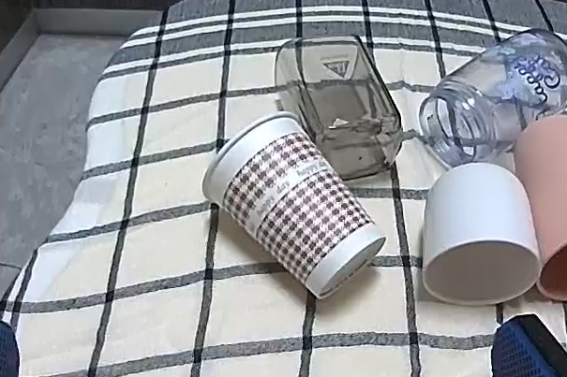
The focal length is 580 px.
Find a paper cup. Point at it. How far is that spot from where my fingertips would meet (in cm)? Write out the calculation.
Where the fingertips would meet: at (252, 307), depth ≈ 13.1 cm
Paper cup: at (269, 178), depth ≈ 31.5 cm
Ahead = object depth - fingertip depth = 31.5 - 13.1 = 18.4 cm
Right of the fingertips ≈ 0.9 cm
Down from the fingertips ≈ -2.3 cm
Straight-line distance = √(ahead² + right² + down²) = √(18.4² + 0.9² + (-2.3)²) = 18.6 cm
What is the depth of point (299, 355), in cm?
30.7
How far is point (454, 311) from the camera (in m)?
0.32
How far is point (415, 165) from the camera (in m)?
0.40
